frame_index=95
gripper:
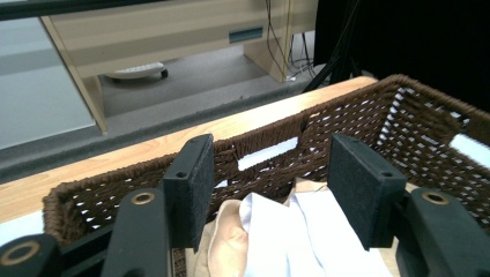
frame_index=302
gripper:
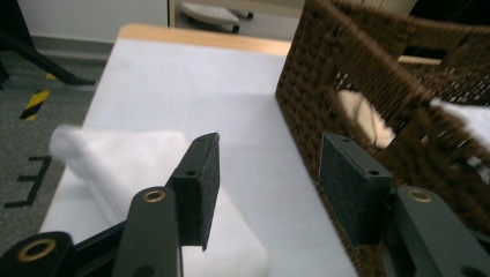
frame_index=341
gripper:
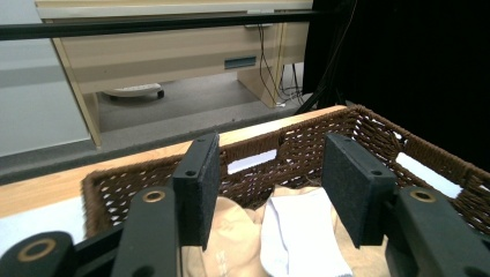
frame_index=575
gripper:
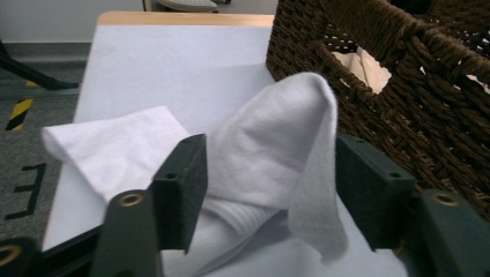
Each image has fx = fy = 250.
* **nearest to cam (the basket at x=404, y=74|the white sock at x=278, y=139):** the white sock
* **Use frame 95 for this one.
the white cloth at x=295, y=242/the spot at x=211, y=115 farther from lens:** the spot at x=211, y=115
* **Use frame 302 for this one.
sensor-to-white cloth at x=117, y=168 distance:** 0.205 m
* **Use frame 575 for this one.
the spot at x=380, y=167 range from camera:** 0.074 m
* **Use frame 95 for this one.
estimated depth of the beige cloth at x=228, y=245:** 0.244 m
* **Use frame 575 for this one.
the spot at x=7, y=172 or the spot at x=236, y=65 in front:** the spot at x=236, y=65
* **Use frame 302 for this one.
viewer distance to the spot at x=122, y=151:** 0.217 m
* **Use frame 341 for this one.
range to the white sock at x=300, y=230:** 0.309 m
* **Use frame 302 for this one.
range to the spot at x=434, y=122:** 0.127 m
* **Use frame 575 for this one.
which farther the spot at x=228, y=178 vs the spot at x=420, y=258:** the spot at x=228, y=178
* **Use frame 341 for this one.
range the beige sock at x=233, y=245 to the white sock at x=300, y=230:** 0.084 m
